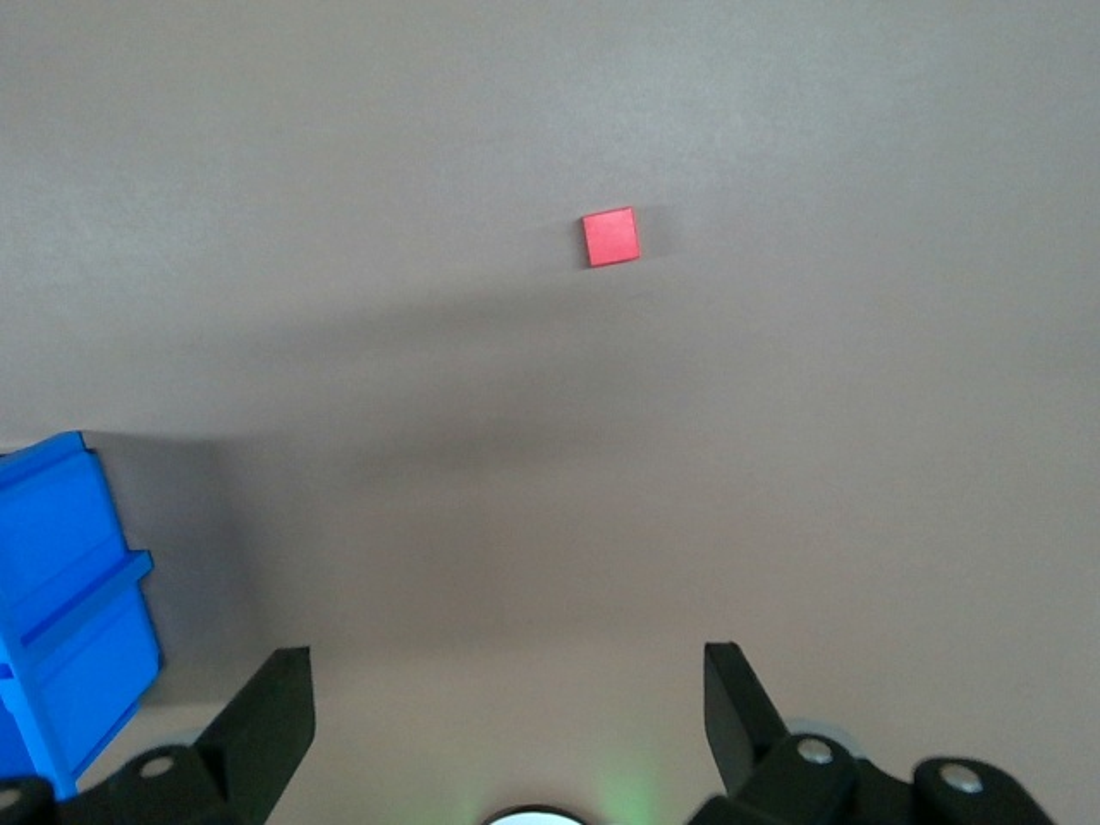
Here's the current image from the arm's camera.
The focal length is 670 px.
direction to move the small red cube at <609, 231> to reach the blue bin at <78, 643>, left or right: left
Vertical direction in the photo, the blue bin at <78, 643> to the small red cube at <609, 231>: up.
